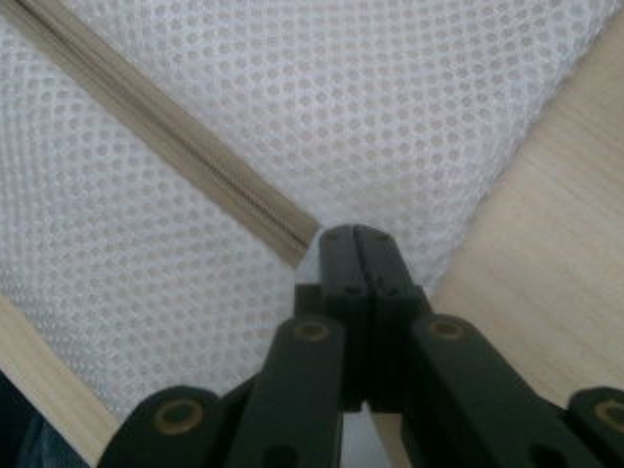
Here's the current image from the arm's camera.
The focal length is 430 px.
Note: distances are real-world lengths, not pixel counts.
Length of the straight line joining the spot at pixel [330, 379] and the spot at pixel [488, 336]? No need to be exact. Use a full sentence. The 3D distance between the spot at pixel [330, 379] and the spot at pixel [488, 336] comes to 0.07 m.
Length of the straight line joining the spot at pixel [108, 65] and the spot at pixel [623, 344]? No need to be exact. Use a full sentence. The 3D distance between the spot at pixel [108, 65] and the spot at pixel [623, 344] comes to 0.16 m.
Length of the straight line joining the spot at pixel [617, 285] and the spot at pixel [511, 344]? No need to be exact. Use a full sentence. The 3D distance between the spot at pixel [617, 285] and the spot at pixel [511, 344] comes to 0.03 m.
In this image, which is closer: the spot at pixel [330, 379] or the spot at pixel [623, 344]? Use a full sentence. Out of the spot at pixel [330, 379] and the spot at pixel [623, 344], closest to the camera is the spot at pixel [330, 379].
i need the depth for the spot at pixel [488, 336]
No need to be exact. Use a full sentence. The distance between the lens and the spot at pixel [488, 336] is 0.11 m.
